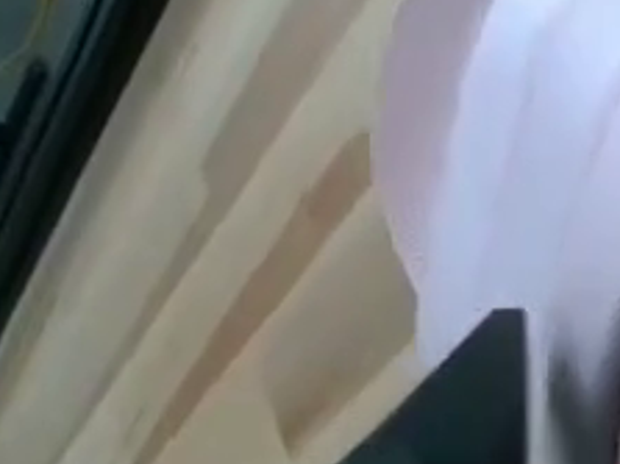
The additional distance from the camera to the point at x=382, y=15, beyond the point at x=568, y=156, is 163 mm.
Of the point at x=104, y=348 and the point at x=282, y=109, the one with the larger depth is the point at x=104, y=348.
Of the point at x=346, y=348 and the point at x=45, y=307, the camera is closer to the point at x=346, y=348.
The photo places the point at x=93, y=143 at a depth of 455 mm.
Measured point to point, the point at x=382, y=15 and the point at x=568, y=156 are 172 mm apart.
